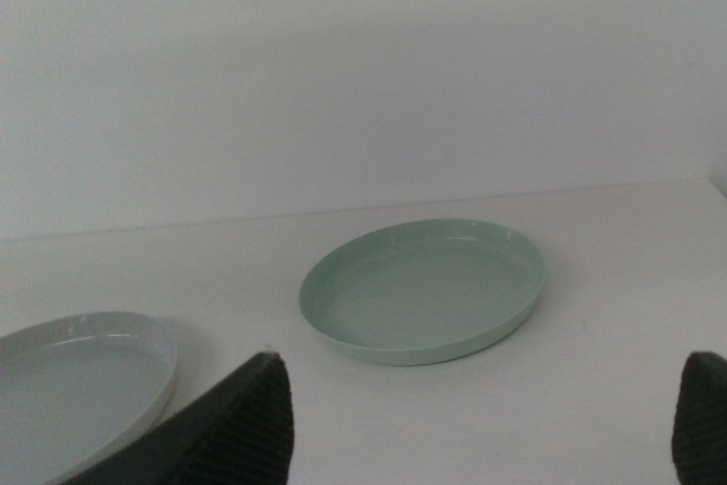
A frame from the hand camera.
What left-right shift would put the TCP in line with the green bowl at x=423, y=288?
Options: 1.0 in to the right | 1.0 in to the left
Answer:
1.0 in to the left
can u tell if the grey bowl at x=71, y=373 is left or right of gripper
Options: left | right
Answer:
left
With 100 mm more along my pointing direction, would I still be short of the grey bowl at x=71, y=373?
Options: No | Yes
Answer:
Yes
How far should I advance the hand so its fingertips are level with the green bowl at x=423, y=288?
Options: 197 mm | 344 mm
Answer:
344 mm
